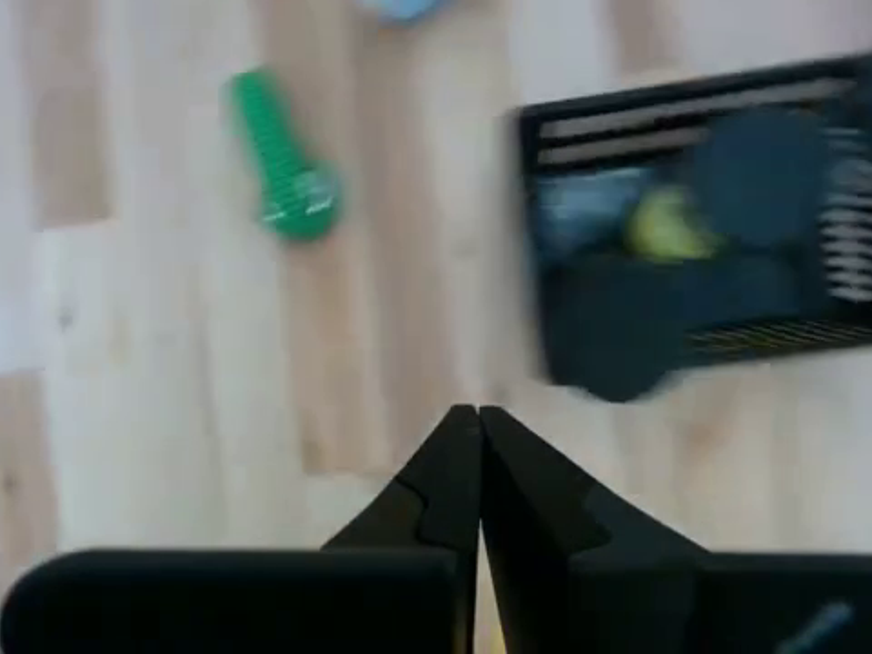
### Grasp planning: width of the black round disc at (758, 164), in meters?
0.04 m

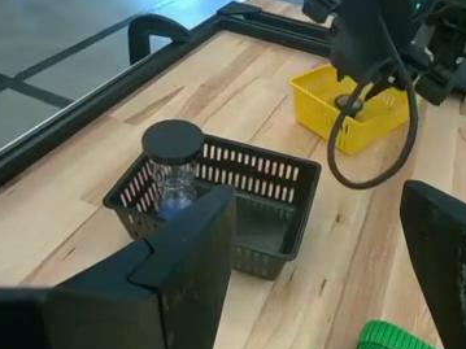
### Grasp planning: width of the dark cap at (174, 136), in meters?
0.04 m

